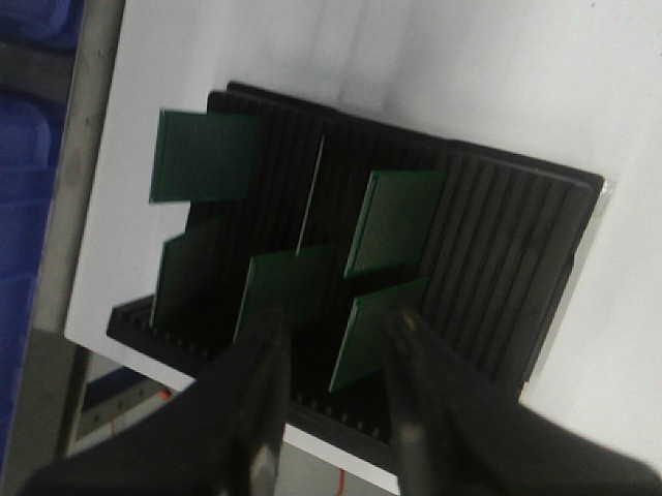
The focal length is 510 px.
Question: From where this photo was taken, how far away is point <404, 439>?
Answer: 0.093 m

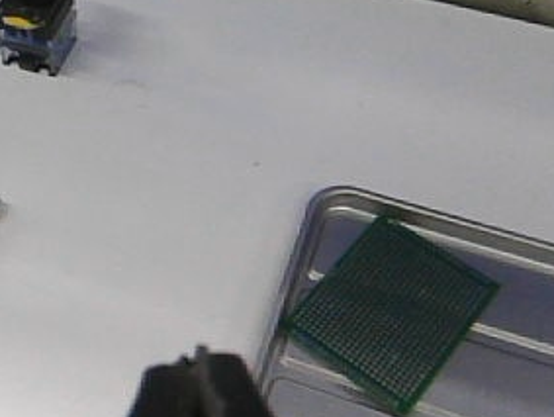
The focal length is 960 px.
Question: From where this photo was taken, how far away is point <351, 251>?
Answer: 0.411 m

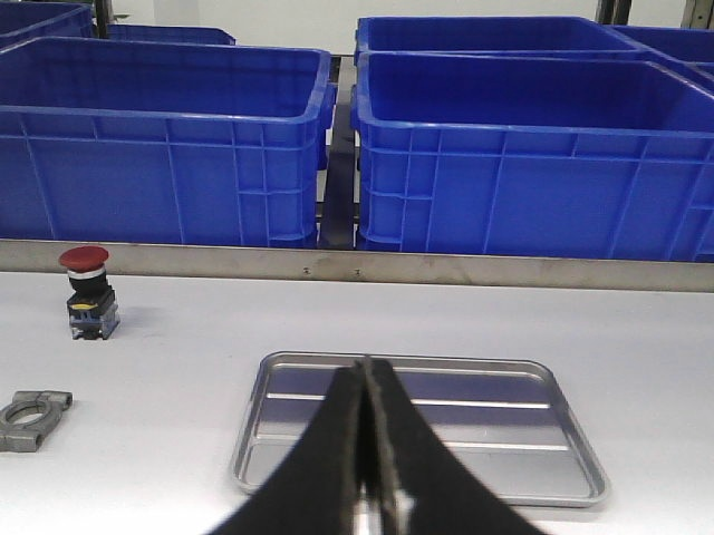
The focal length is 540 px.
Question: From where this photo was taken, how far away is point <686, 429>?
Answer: 0.392 m

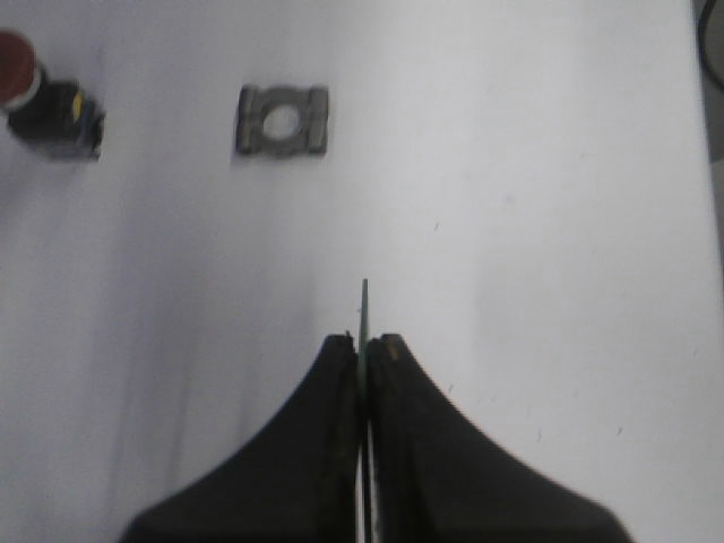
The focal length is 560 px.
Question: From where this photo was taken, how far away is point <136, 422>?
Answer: 0.287 m

